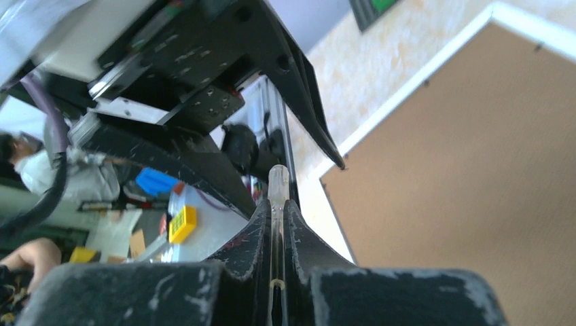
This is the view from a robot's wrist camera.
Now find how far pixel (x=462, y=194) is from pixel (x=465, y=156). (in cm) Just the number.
4.6

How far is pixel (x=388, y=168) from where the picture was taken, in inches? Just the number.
16.3

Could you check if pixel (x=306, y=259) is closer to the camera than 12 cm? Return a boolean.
true

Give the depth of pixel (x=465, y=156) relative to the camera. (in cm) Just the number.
34.1

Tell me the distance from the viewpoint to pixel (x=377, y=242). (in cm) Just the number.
38.9

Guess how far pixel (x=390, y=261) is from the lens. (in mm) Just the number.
366

